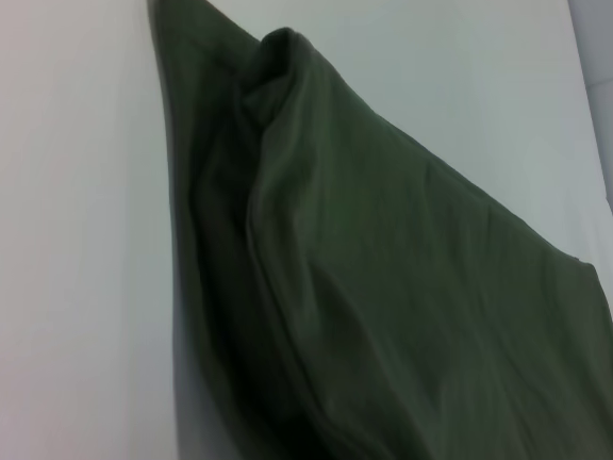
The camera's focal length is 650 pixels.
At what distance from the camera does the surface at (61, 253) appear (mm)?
179 mm

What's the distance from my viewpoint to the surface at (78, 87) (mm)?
199 mm

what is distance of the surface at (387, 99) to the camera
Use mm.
390 mm

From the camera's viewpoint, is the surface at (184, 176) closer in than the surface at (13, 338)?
No

